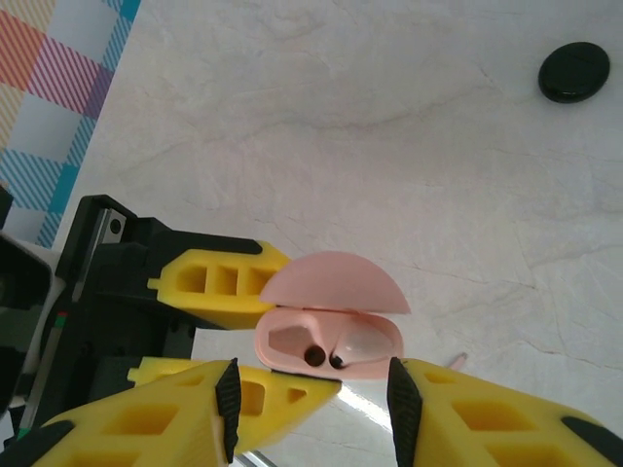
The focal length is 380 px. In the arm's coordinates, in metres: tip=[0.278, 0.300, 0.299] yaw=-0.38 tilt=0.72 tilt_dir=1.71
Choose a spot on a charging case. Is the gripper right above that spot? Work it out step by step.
Charging case: at (329, 342)
Where the gripper would land: (349, 360)
Gap right in the image ≈ -0.006 m
Gap up in the image ≈ 0.005 m
Image right, in the arm's axes = (cos(yaw), sin(yaw)) = (cos(-0.38), sin(-0.38)) = (0.929, -0.371)
Image up, in the arm's axes = (-sin(yaw), cos(yaw)) = (0.371, 0.929)
Move = gap right · image right + gap up · image up = -0.006 · (0.929, -0.371) + 0.005 · (0.371, 0.929) = (-0.004, 0.007) m
Goal = tip + move = (0.278, 0.300) + (-0.004, 0.007) = (0.274, 0.307) m
Distance to move = √((-0.004)² + 0.007²) = 0.008 m
Lined up (within 0.02 m)? 0.008 < 0.02, so yes
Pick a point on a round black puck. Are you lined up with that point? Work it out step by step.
Round black puck: at (574, 72)
Where the gripper would land: (349, 360)
Gap right in the image ≈ 0.122 m
Gap up in the image ≈ 0.198 m
Image right, in the arm's axes = (cos(yaw), sin(yaw)) = (cos(-0.38), sin(-0.38)) = (0.929, -0.371)
Image up, in the arm's axes = (-sin(yaw), cos(yaw)) = (0.371, 0.929)
Move = gap right · image right + gap up · image up = 0.122 · (0.929, -0.371) + 0.198 · (0.371, 0.929) = (0.187, 0.139) m
Goal = tip + move = (0.278, 0.300) + (0.187, 0.139) = (0.465, 0.439) m
Distance to move = √(0.187² + 0.139²) = 0.233 m
Lined up (within 0.02 m)? 0.233 ≥ 0.02, so no
